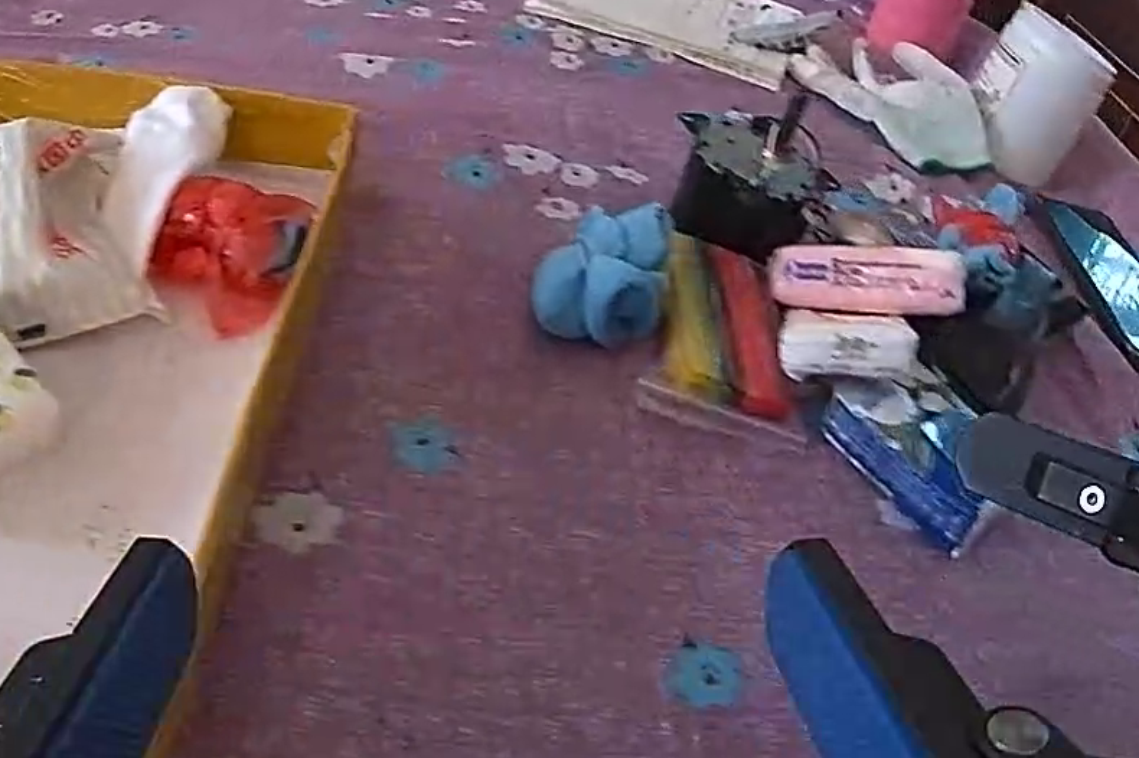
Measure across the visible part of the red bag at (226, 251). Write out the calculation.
Physical size: about 5.0 cm
Endpoints: (206, 314), (249, 184)
Size in the image = sqrt((249 - 206)^2 + (314 - 184)^2) = 137 px
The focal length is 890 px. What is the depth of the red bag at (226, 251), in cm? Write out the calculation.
Distance = focal length * physical size / size in the image = 890 * 5.0 / 137 = 32.5 cm
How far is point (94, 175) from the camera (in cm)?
32.4
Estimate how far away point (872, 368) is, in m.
0.288
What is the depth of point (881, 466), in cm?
29.0
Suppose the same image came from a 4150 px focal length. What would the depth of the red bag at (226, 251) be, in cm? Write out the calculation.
Distance = focal length * physical size / size in the image = 4150 * 5.0 / 137 = 151.5 cm
